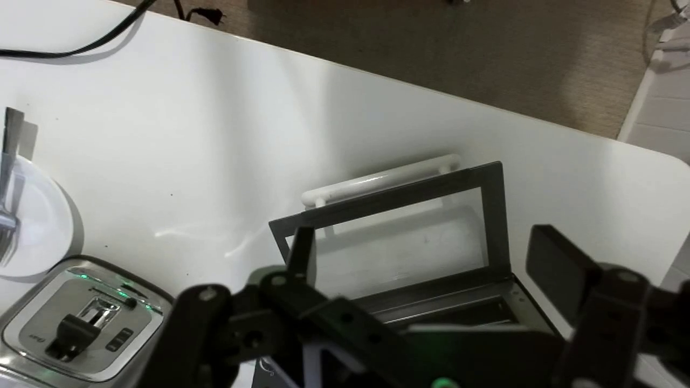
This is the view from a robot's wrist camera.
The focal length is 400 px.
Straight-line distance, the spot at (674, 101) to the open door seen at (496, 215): 95 cm.
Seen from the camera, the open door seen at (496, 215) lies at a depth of 48 cm.
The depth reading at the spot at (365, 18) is 115 cm.
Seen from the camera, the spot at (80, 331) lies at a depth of 48 cm.
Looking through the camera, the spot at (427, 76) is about 119 cm away.
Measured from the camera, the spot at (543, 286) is 15 cm away.
